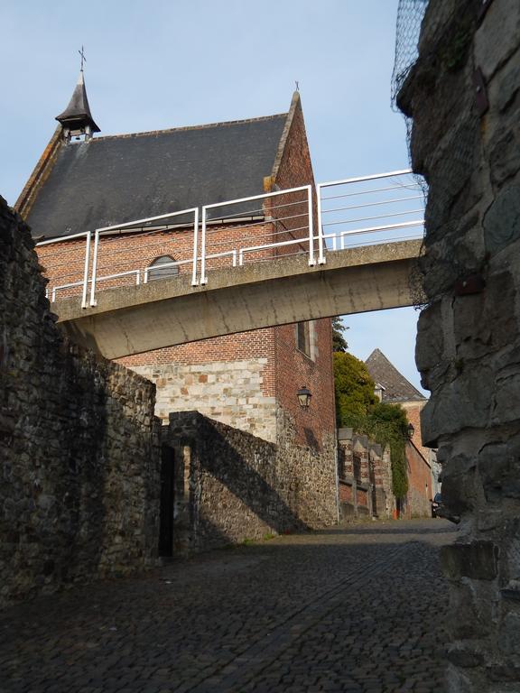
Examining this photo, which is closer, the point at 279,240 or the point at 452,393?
the point at 452,393

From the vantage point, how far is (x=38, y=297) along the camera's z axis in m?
8.13

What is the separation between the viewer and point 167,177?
22.3 m

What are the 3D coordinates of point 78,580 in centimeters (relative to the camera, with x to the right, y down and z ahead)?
(-217, 280, 834)

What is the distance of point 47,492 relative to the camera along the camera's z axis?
26.1ft

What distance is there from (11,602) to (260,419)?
11547mm

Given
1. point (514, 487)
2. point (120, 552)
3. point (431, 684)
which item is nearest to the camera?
point (514, 487)

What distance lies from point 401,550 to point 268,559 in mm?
2342

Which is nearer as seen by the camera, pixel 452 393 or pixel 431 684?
pixel 452 393

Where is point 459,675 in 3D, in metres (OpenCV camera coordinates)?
(0.72, 1.19, 2.53)

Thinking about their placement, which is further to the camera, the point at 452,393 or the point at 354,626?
the point at 354,626

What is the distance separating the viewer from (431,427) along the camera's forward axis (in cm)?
287

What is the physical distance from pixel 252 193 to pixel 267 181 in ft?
2.15

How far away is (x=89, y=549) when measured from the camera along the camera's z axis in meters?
8.68

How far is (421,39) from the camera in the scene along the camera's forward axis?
3.11 meters

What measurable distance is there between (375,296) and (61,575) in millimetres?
6113

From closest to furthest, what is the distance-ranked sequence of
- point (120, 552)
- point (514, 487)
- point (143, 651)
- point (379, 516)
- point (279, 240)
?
point (514, 487), point (143, 651), point (120, 552), point (279, 240), point (379, 516)

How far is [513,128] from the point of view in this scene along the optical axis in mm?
2514

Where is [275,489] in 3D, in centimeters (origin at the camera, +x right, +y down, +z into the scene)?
(38, 349, 1702)

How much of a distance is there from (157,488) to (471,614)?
28.5ft

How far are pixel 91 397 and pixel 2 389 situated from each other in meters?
1.78

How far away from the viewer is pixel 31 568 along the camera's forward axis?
751cm

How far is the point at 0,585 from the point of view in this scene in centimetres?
698
